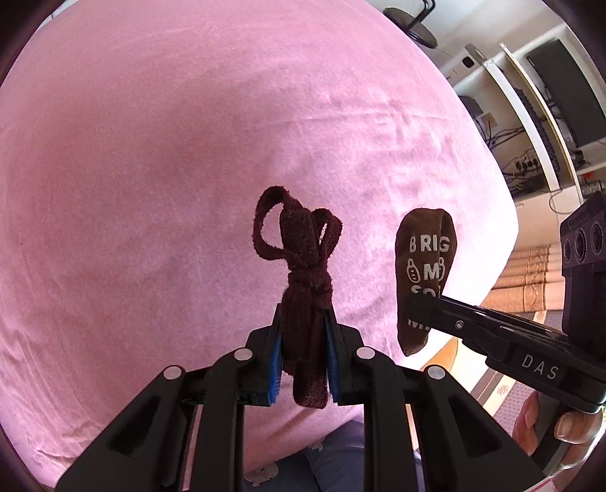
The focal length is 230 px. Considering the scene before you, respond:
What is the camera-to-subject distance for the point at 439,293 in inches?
5.21

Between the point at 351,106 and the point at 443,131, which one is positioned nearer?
the point at 351,106

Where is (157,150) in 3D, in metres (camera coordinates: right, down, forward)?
(-0.157, -0.110, 0.196)

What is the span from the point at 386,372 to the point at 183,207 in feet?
0.702

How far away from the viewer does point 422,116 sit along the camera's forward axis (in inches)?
12.10

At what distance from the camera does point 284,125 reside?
0.238 meters

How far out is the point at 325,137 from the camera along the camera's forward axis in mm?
250

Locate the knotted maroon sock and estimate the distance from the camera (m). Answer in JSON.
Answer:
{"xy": [305, 288], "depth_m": 0.098}

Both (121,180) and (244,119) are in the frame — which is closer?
(121,180)

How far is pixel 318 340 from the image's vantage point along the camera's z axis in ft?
0.300

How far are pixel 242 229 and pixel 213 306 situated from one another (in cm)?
7.7

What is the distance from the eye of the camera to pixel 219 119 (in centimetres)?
21.7

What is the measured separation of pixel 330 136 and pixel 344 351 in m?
0.246

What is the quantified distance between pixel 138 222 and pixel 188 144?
9.7cm

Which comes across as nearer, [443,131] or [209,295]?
[209,295]

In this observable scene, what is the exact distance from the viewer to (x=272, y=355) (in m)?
0.078

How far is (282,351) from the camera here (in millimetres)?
92

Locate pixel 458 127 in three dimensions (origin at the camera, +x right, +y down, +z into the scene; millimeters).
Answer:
(309, -252, 342)
